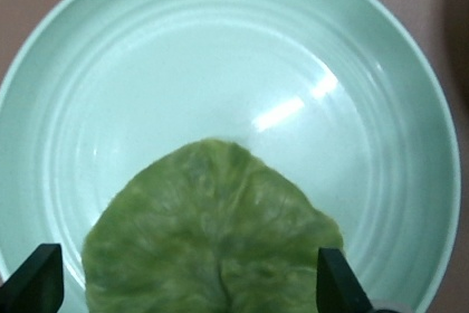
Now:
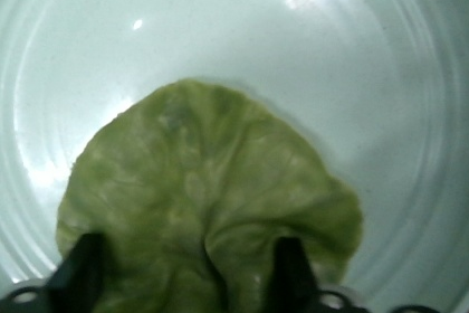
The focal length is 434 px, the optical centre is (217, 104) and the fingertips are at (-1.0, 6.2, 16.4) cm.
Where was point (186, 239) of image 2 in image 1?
[197, 265]
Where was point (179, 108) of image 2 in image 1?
[200, 161]
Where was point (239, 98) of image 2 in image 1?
[247, 154]
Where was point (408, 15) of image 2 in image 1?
[375, 103]
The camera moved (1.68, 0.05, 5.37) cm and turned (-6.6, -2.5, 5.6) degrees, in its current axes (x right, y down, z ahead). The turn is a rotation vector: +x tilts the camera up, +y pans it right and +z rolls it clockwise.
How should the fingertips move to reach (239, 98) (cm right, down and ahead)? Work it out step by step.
Match in image 1: (247, 154)
Lens distortion: small
Without the rotation = (247, 154) rotated by (6.6, 2.5, -5.6) degrees = (268, 100)
Shift in x = 268 - 239 = 29 px
Pixels from centre = 268 - 217 = 51 px
Depth = (focal length · move right - pixels from centre · move ahead) / shift = (434 · 1.68 - 51 · 5.37) / 29 = (729.12 - 273.87) / 29 = 455.25 / 29 = 15.7 cm
Right of the camera = (x - centre x) · depth / focal length = (239 - 217) · 15.7 / 434 = 0.8 cm
Down from the camera = (y - centre y) · depth / focal length = (98 - 104) · 15.7 / 434 = -0.2 cm
From the fingertips = (right, down, depth) - fingertips = (0.8, -0.2, 15.7) - (-1.0, 6.2, 16.4) = (1.8, -6.4, -0.7) cm
Between the fingers? no
